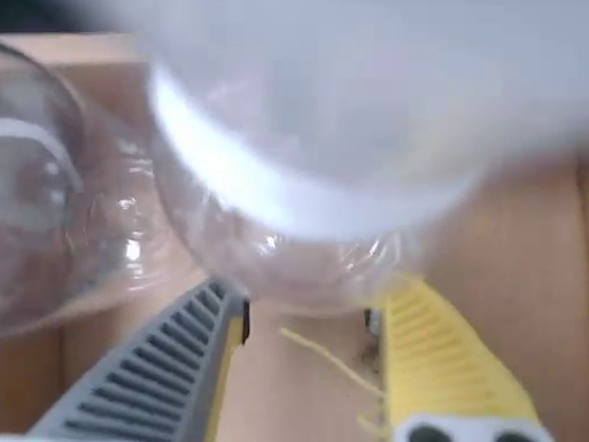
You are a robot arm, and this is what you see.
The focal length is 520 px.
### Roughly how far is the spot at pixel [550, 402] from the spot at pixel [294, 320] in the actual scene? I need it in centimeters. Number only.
7.5

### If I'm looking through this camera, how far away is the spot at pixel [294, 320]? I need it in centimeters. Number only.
15.1

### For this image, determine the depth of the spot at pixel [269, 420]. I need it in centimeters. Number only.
15.0

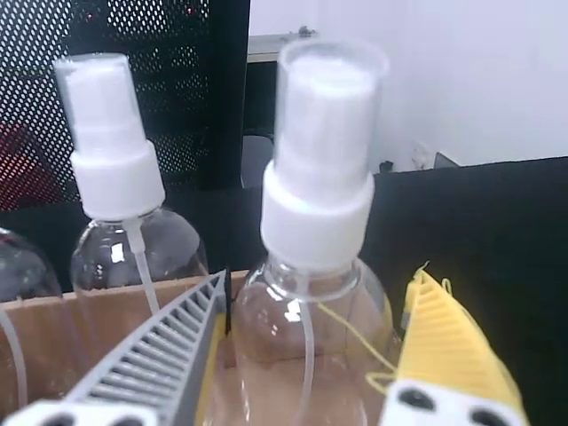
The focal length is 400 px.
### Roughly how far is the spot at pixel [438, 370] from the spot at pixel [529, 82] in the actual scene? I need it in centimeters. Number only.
116.3

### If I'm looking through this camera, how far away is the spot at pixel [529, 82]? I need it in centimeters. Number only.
101.5

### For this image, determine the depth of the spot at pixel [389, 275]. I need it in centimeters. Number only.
28.5

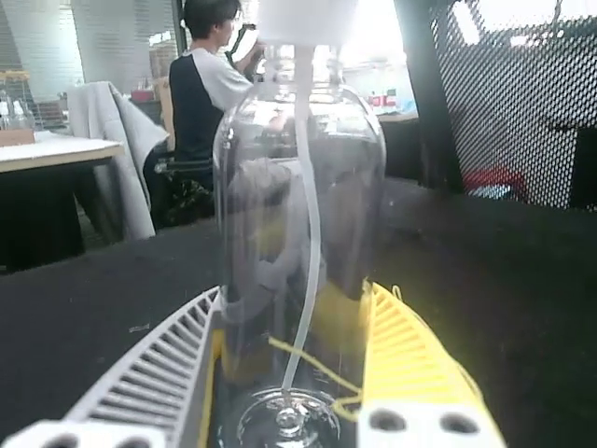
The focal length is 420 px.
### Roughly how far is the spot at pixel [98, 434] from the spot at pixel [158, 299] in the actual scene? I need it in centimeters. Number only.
22.3

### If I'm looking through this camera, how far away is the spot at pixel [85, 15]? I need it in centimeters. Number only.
259.0

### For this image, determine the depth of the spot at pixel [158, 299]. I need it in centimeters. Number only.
28.5

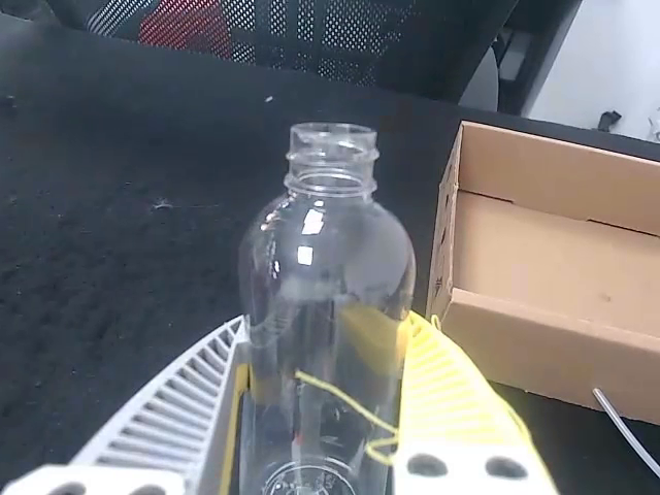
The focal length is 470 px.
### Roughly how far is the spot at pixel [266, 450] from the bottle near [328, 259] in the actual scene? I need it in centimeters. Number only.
4.9

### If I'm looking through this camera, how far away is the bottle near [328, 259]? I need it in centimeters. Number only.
9.3

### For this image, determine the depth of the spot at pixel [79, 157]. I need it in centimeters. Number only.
31.8

